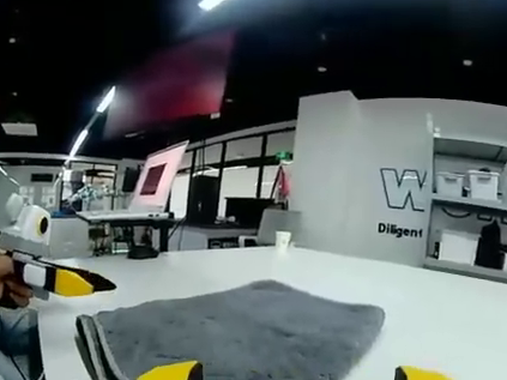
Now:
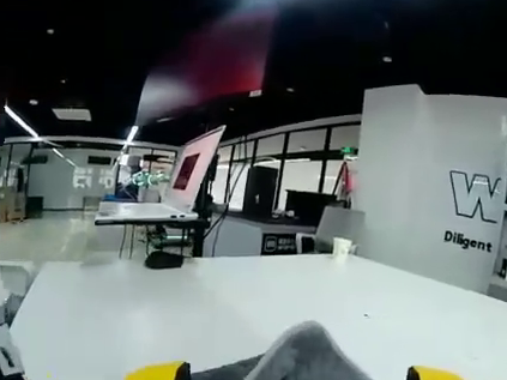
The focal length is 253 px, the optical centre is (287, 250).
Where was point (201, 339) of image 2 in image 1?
[196, 290]
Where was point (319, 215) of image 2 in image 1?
[259, 218]
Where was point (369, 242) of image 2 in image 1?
[308, 239]
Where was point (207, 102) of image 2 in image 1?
[169, 118]
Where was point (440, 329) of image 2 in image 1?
[366, 281]
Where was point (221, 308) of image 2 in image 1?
[201, 276]
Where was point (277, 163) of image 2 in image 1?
[215, 172]
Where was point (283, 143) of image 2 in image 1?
[221, 152]
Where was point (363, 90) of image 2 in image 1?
[298, 98]
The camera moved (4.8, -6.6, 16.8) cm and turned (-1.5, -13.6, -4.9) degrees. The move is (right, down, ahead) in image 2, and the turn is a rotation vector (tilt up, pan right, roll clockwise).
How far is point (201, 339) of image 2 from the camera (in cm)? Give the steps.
In image 1: (196, 290)
Lens distortion: too large to triangulate
Depth by eye ~ 30.6 cm
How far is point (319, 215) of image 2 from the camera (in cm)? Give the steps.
In image 1: (259, 218)
Lens distortion: small
Corrected for the turn = (259, 218) rotated by (1.5, 13.6, 4.9) degrees = (322, 211)
Disparity in y = 211 - 215 = -4 px, too small to triangulate
Depth by eye ~ 327.9 cm
